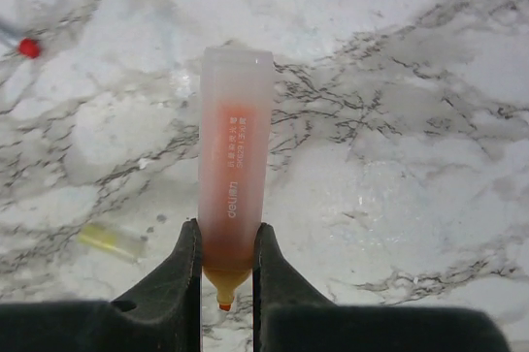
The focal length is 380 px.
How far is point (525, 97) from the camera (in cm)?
21.6
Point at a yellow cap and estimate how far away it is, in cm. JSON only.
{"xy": [225, 281], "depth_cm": 14.3}
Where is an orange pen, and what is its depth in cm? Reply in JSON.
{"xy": [236, 76], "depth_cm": 11.5}
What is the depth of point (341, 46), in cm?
21.5
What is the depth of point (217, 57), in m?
0.12
